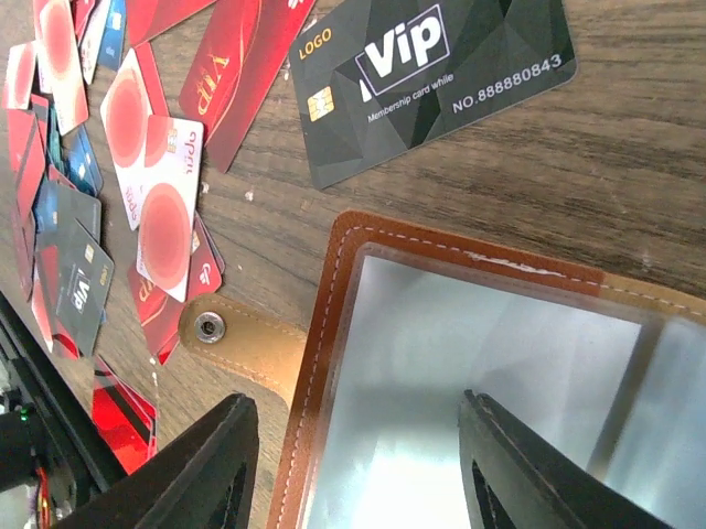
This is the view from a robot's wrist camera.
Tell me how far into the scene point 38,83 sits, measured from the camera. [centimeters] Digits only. 33.5
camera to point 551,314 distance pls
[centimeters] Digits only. 9.2
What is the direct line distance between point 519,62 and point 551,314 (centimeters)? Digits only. 6.0
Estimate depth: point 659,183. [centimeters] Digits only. 8.6
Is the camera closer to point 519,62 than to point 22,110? Yes.
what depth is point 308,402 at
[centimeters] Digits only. 10.5
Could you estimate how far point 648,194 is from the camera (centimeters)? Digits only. 8.8
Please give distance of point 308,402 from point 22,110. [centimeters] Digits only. 40.4
